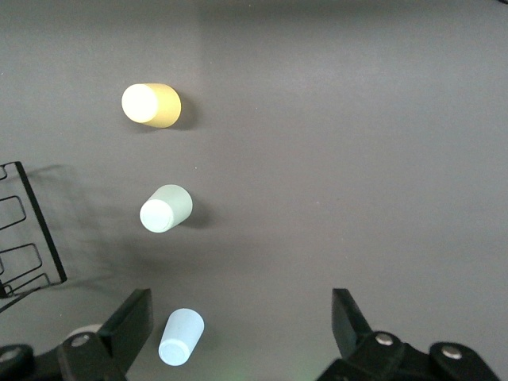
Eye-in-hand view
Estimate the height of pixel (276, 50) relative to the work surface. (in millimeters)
0
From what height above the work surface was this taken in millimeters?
552
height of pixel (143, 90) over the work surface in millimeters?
81
